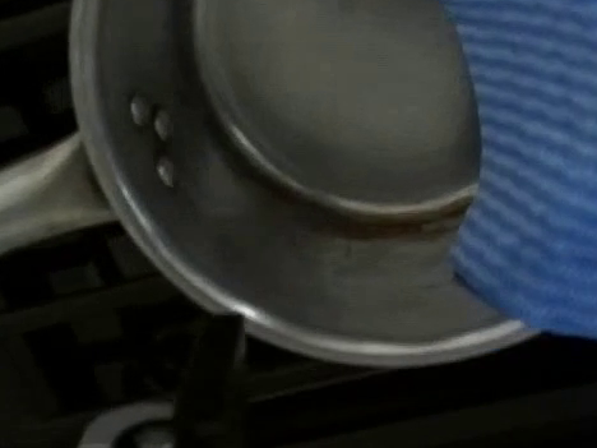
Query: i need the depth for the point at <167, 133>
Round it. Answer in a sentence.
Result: From the lens, the point at <167, 133> is about 27 cm away.
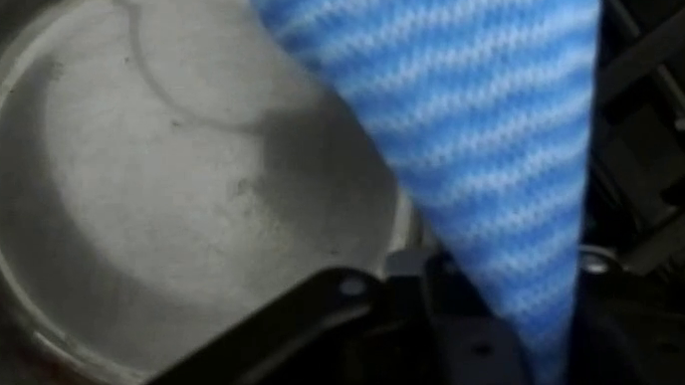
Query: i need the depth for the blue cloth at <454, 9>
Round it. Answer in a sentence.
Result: From the lens, the blue cloth at <454, 9> is about 11 cm away.
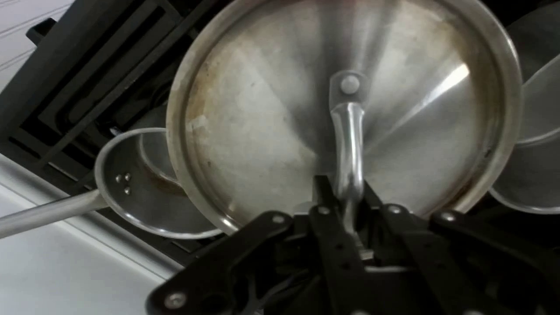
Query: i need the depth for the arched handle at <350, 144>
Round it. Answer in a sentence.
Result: From the lens, the arched handle at <350, 144> is about 15 cm away.
